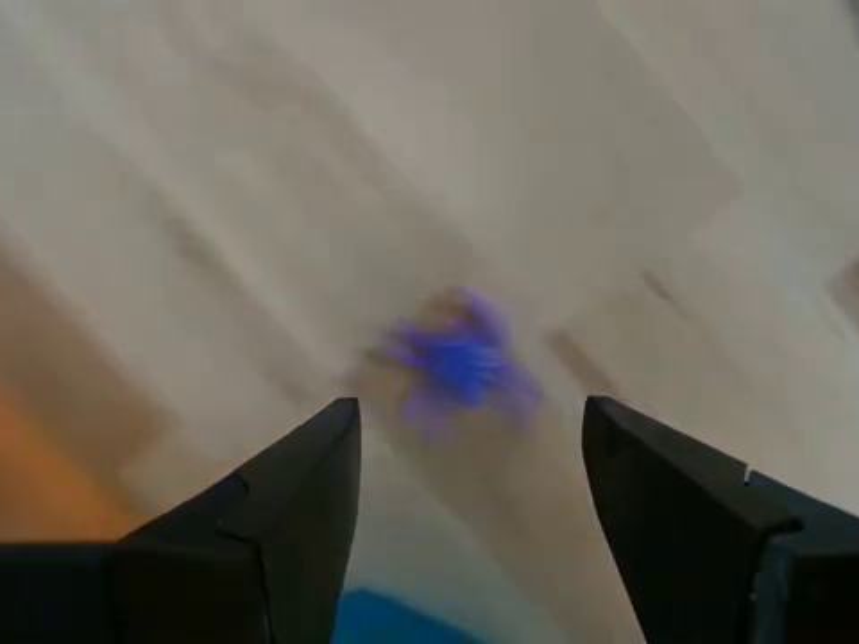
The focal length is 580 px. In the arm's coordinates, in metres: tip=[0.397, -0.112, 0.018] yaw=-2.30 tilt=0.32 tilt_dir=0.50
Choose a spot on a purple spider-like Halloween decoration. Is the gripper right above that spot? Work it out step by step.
Purple spider-like Halloween decoration: pixel (457, 355)
Spot straight below the gripper: (503, 380)
Error right in the image ~ -0.010 m
Error up in the image ~ 0.006 m
Image right, in the arm's axes = (cos(yaw), sin(yaw)) = (cos(-2.30), sin(-2.30)) = (-0.666, -0.746)
Image up, in the arm's axes = (-sin(yaw), cos(yaw)) = (0.746, -0.666)
Move = error right * image right + error up * image up = -0.010 * (-0.666, -0.746) + 0.006 * (0.746, -0.666) = (0.011, 0.003) m
New position = tip + move = (0.397, -0.112) + (0.011, 0.003) = (0.408, -0.109) m
Distance to move = sqrt(0.011**2 + 0.003**2) = 0.011 m
Lined up (within 0.02 m)? 0.011 < 0.02, so yes
